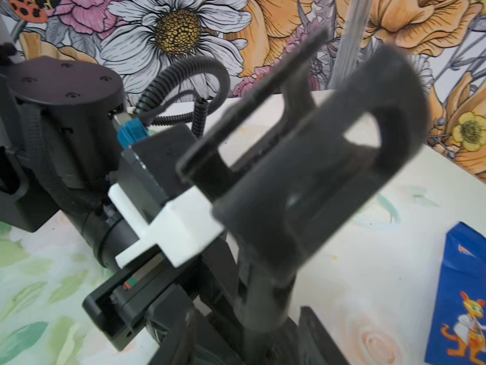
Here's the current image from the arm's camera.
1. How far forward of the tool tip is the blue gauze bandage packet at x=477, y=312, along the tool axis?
Roughly 72 millimeters.
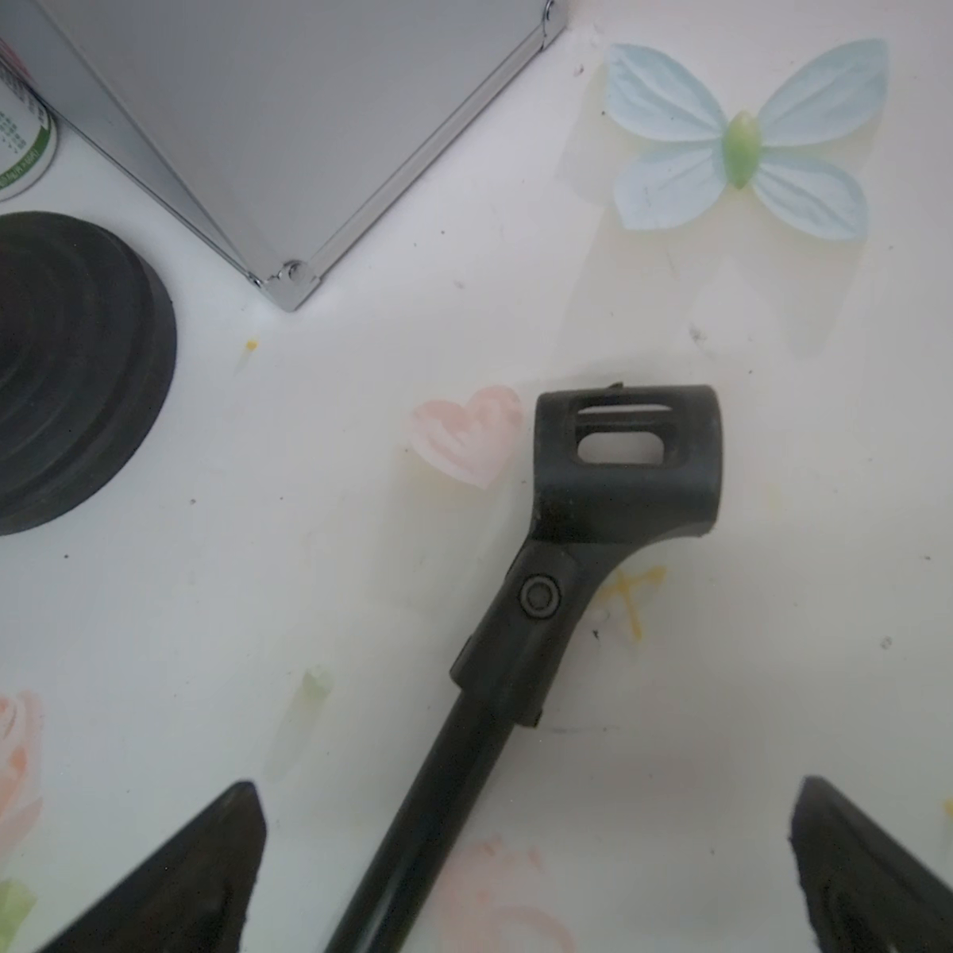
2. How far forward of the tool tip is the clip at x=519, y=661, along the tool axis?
Roughly 36 millimeters.
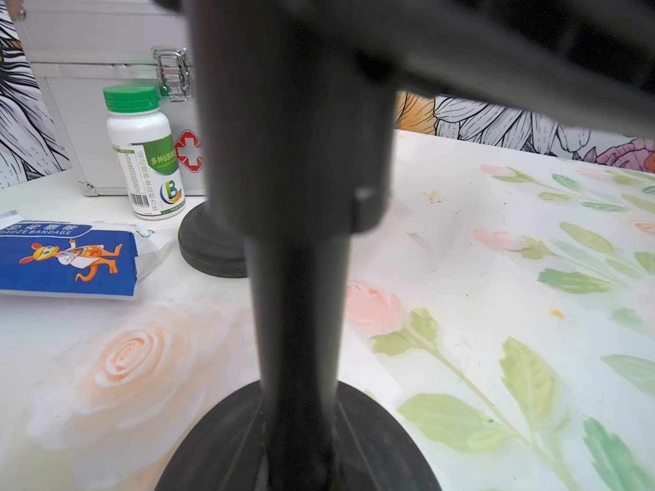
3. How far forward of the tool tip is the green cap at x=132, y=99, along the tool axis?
Roughly 210 millimeters.
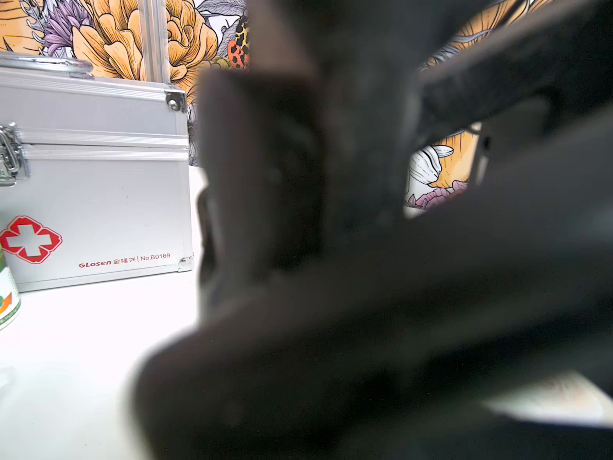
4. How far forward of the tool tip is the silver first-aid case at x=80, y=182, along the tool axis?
Roughly 140 millimeters.
